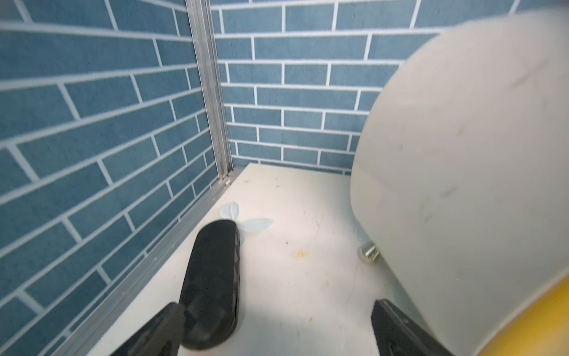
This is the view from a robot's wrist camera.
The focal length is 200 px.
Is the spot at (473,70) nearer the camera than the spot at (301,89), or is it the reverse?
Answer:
the spot at (473,70)
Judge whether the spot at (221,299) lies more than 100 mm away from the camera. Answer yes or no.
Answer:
yes
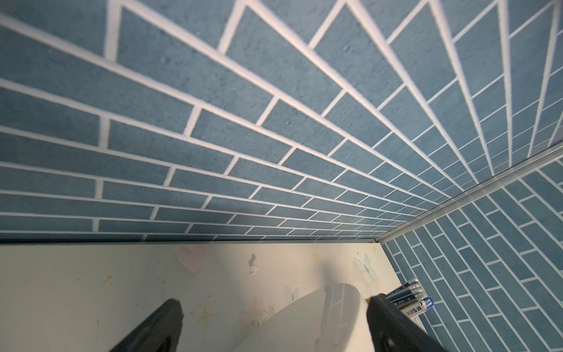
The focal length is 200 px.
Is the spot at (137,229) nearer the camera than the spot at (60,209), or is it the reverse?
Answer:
the spot at (60,209)
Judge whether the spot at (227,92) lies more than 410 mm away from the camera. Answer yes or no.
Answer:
no
